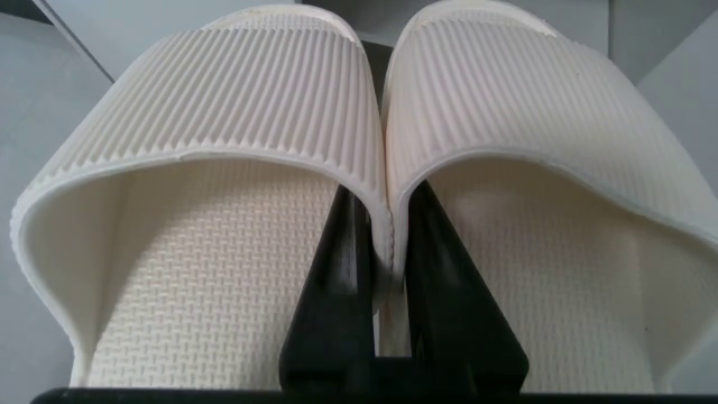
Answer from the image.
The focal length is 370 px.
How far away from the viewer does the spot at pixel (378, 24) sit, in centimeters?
39.0 cm
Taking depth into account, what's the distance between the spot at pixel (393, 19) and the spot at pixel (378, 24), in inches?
0.6 in
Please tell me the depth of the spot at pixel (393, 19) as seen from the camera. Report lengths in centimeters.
38.8 cm
